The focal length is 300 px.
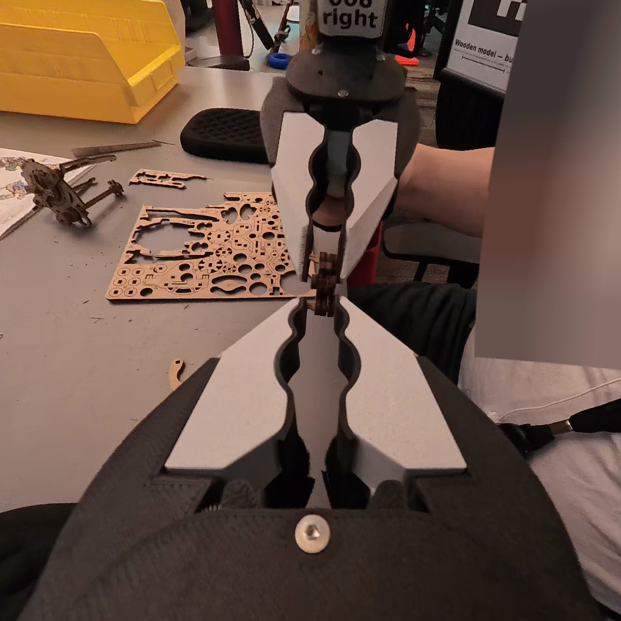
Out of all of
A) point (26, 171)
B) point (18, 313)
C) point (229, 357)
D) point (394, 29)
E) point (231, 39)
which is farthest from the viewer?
point (394, 29)

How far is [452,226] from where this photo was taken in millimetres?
348

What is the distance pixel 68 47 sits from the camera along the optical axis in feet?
1.30

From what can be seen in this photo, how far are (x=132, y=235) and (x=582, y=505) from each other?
17.50 inches

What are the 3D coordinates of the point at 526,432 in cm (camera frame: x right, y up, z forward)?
(17.1, -9.7, 22.4)

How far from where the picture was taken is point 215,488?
6.1 cm

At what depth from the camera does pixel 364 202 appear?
152mm

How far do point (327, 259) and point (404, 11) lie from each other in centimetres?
230.6

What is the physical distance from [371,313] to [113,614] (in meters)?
0.40

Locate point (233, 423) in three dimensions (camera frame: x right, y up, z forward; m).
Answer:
(-0.019, -0.028, 0.073)

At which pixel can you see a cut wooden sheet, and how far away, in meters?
(198, 252), 0.299 meters

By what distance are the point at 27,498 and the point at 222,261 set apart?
212 mm

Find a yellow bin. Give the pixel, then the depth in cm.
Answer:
(64, 57), 40.6 cm

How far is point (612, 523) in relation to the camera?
188 mm

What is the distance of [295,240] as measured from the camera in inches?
5.90

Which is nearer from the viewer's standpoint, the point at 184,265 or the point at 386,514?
the point at 386,514

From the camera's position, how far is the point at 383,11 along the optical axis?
0.18 meters

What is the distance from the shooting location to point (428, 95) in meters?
2.63

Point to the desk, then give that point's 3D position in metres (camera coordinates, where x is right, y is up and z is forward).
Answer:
(44, 356), at (-0.197, -0.035, 0.228)
